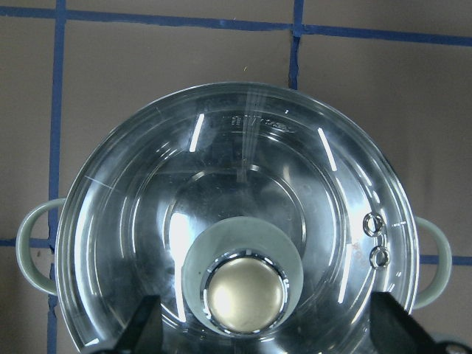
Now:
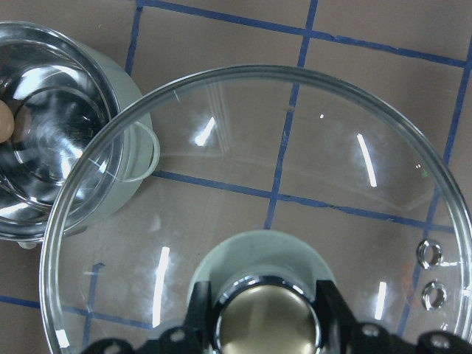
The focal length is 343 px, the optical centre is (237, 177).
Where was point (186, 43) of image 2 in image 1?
[363, 78]
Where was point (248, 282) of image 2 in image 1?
moved
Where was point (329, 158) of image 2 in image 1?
out of view
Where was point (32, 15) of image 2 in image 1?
[148, 65]
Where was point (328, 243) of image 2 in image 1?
out of view
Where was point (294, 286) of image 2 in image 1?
moved
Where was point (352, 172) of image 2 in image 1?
out of view
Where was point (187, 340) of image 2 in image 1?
on the gripper
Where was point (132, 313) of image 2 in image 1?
out of view
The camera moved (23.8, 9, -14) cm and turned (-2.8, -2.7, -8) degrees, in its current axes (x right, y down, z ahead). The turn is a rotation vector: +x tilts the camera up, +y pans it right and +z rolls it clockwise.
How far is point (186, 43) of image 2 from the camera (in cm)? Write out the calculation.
In image 1: (363, 78)
Lens distortion: small
With the camera's turn undone = (363, 78) rotated by (2.8, 2.7, 8) degrees = (398, 78)
Disparity in x = 398 − 186 = 212 px
Pixels from centre = 398 − 237 = 161 px
Depth = (focal length × move right − pixels from centre × move ahead) / disparity = (343 × 23.8 − 161 × (-14)) / 212 = (8163.4 − (-2254)) / 212 = 10417.4 / 212 = 49.1 cm
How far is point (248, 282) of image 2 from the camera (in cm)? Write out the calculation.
In image 1: it moved, so can't triangulate
Depth by eye ≈ 13.8 cm
